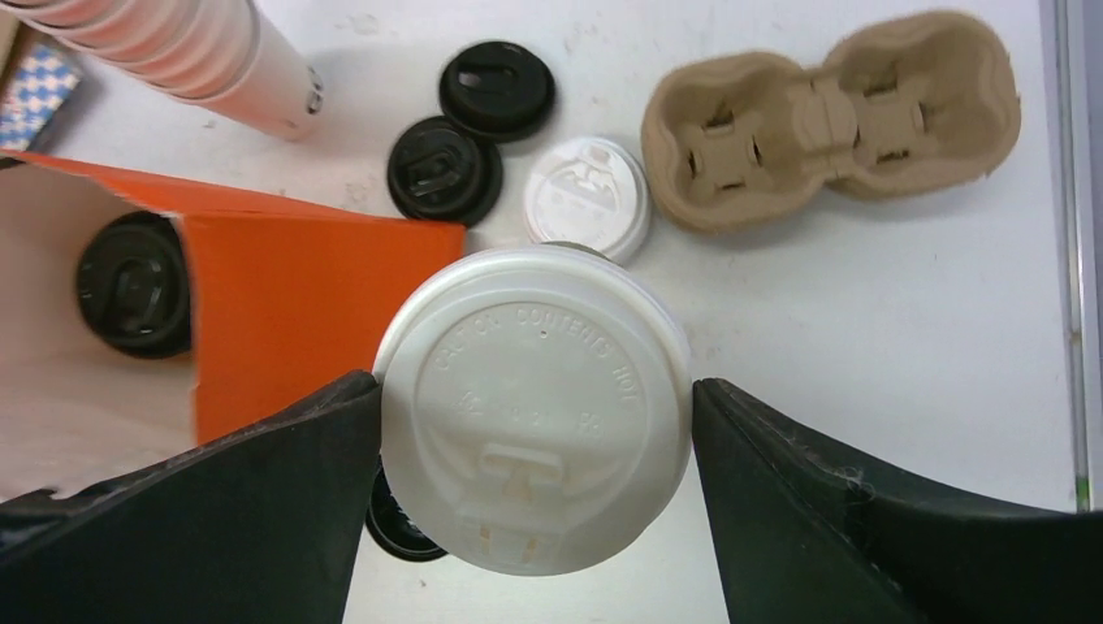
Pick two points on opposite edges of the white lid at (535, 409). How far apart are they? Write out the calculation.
Physical span ≈ 7.8 cm
Endpoints: (522, 249), (550, 574)
Span in the image = √((550 − 522)² + (574 − 249)²) = 326 px
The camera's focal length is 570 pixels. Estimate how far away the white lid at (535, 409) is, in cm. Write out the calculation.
Distance from the camera = focal length × physical span / span in the image = 570 × 7.8 / 326 = 13.6 cm
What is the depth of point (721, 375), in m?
0.416
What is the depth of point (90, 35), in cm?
28.3
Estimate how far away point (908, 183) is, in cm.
33.7
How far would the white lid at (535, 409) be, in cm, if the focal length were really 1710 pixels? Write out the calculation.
Distance from the camera = focal length × physical span / span in the image = 1710 × 7.8 / 326 = 40.9 cm
